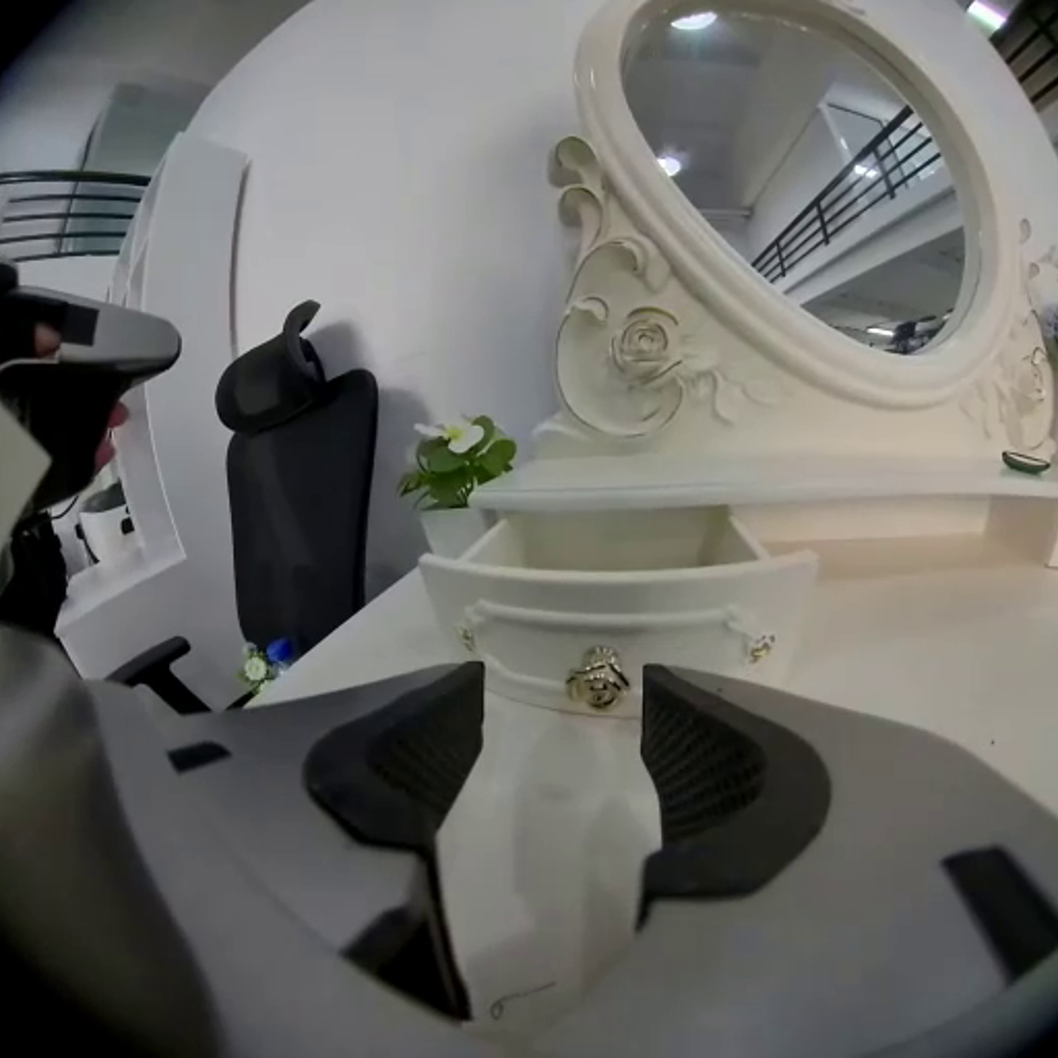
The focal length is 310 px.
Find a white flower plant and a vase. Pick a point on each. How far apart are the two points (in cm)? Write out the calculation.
White flower plant: pixel (465, 453), depth ≈ 22.4 cm
Vase: pixel (451, 530), depth ≈ 25.8 cm
Gap in the image plane ≈ 6.3 cm
Depth gap = 25.8 - 22.4 = 3.4 cm
Total distance = √(gap in the image plane² + depth gap²) = √(6.3² + 3.4²) = 7.2 cm
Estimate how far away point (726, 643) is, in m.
0.106
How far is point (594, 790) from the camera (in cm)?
10.9
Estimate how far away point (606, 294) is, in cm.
24.4
